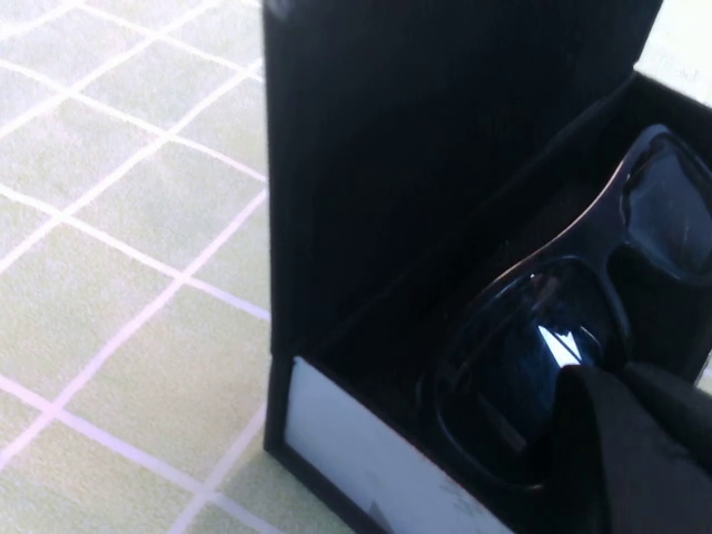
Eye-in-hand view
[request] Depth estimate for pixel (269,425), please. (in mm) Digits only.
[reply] 143
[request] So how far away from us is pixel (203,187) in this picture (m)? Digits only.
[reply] 0.207
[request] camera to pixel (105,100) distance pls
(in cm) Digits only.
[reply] 22.8
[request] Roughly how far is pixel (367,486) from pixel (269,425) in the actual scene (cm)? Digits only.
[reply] 2.6
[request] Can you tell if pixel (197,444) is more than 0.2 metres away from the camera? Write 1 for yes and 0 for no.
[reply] 0
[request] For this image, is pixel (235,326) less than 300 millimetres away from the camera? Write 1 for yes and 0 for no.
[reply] 1
